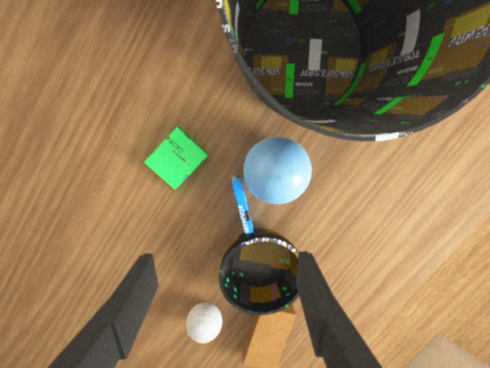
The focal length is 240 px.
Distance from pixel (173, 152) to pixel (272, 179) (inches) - 4 inches
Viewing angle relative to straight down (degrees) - 14 deg
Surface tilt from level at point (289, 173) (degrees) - 10 deg
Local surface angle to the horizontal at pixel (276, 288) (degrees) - 75 deg
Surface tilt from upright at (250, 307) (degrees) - 3 deg
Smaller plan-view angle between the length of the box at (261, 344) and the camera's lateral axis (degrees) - 74 deg
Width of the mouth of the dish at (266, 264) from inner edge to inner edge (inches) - 3 inches
